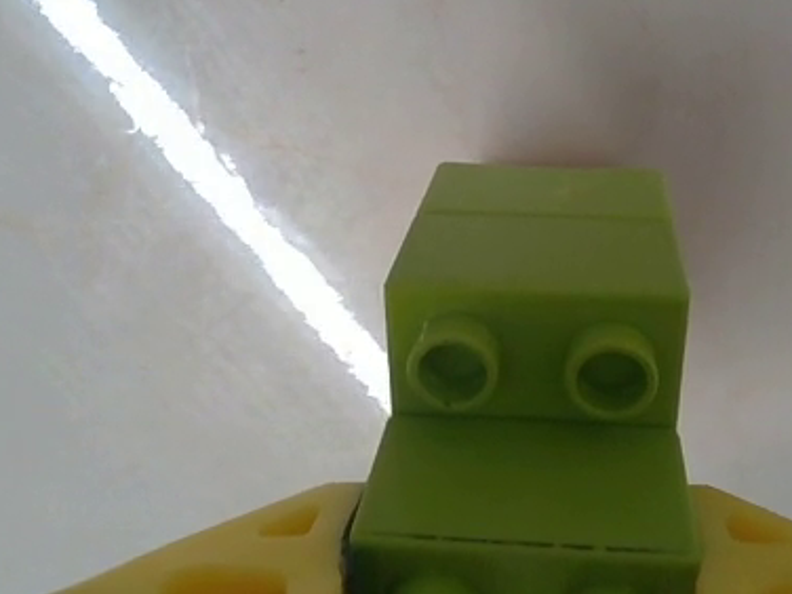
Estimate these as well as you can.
### Is the top green brick at pixel (538, 298) too wide for a 0.8 in grip? (Y/N)
Y.

### Assuming the camera doesn't move, which way should the top green brick at pixel (538, 298) be pushed sideways so it sits in the horizontal centre of the image?
left

